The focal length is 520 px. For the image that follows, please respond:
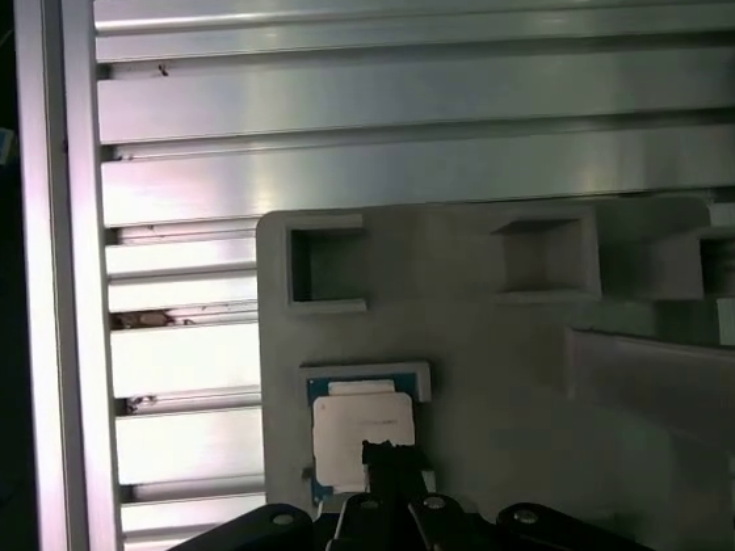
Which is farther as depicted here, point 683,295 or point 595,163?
point 595,163

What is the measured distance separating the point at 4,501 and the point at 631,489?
1192 millimetres

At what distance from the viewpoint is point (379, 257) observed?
0.241 meters

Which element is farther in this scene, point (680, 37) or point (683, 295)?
point (680, 37)

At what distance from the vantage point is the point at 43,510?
234 mm

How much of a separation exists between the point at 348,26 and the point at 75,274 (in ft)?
0.577

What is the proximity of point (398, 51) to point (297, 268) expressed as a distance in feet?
0.399

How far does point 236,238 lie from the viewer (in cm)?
24.4

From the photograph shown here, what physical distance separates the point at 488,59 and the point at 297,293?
0.150 meters

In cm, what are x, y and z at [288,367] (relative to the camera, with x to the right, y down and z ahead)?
(-3.6, 4.2, 23.7)

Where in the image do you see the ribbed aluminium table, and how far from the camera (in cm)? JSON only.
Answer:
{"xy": [335, 79], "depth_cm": 24.9}

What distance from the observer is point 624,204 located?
0.249 m

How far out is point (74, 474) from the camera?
9.34 inches

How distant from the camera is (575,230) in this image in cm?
21.2

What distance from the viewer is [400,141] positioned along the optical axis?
0.822ft

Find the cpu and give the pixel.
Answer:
[360, 434]

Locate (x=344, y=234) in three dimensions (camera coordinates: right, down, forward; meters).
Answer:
(-0.010, -0.018, 0.232)

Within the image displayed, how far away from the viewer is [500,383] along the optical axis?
0.241 meters
